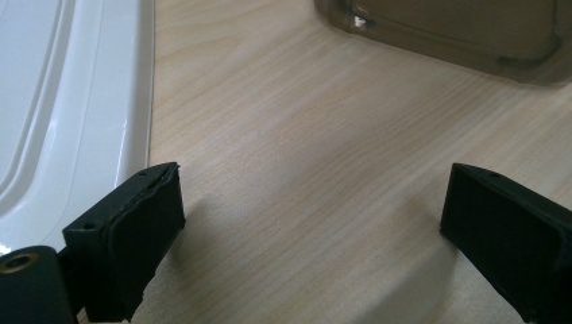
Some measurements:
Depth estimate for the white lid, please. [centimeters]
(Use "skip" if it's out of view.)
Around 12.2 cm
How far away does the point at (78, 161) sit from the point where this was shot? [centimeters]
Around 10.9 cm
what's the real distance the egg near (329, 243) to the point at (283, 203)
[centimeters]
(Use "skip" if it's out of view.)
skip
